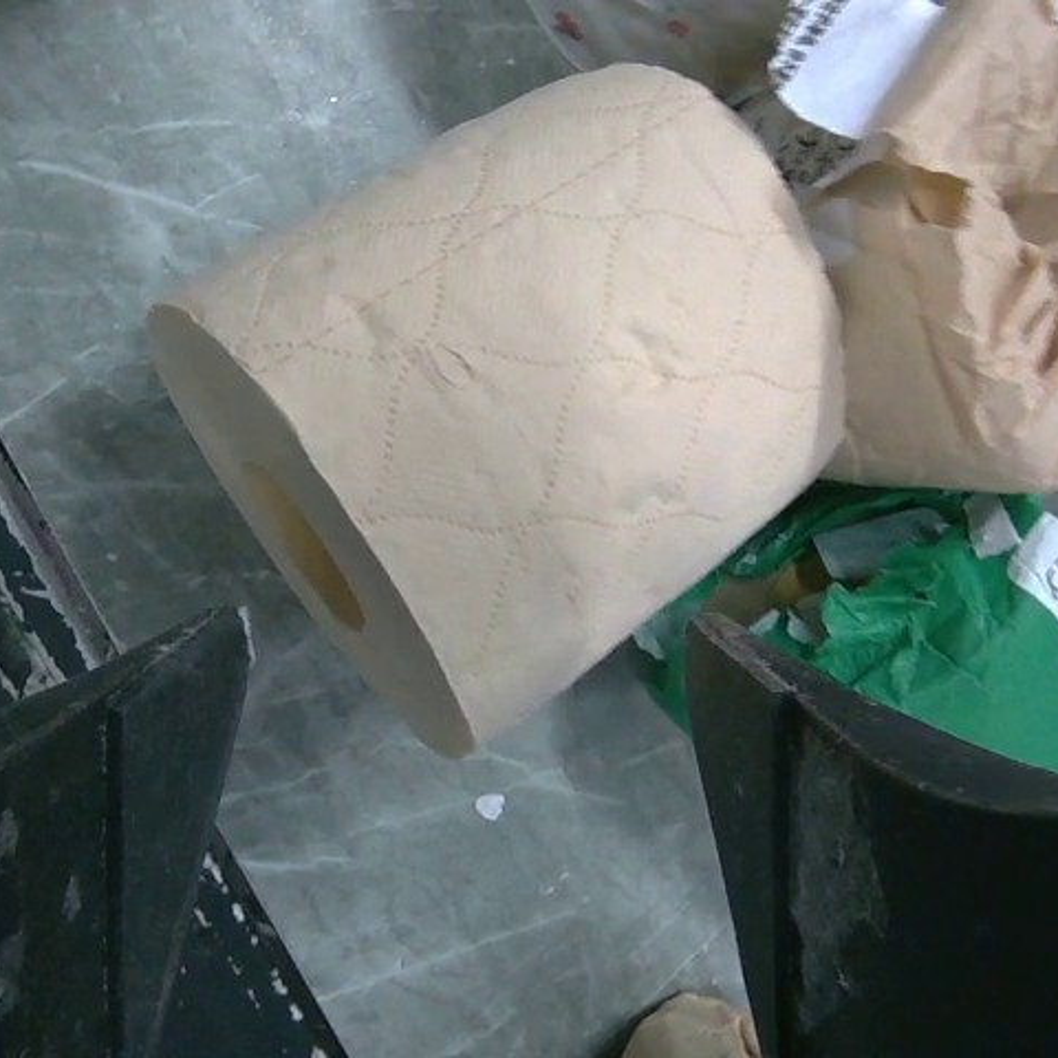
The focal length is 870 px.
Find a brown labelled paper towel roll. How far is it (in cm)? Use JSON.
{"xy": [508, 395], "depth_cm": 14.1}
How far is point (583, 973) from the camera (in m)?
0.30
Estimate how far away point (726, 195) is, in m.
0.16
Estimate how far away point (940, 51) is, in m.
0.15
